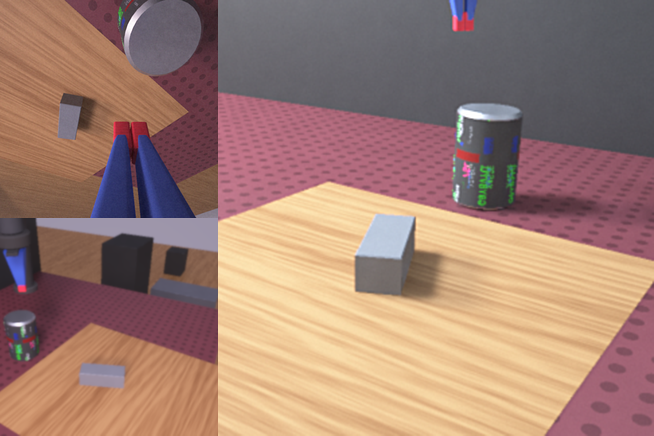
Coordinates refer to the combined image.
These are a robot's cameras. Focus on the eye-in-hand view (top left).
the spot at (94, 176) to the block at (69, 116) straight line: 228.1 cm.
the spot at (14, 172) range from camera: 219.8 cm.
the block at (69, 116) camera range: 30.1 cm.
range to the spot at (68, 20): 22.5 cm.
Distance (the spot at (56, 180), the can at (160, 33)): 266.8 cm.
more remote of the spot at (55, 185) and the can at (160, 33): The spot at (55, 185).
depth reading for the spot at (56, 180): 238.9 cm.
